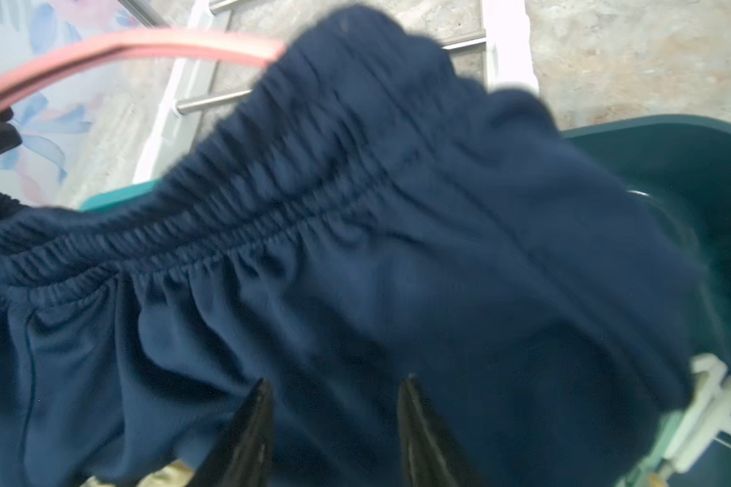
finger-to-dark green tub at pixel x=718, y=187 gap (centimetres): 24.4
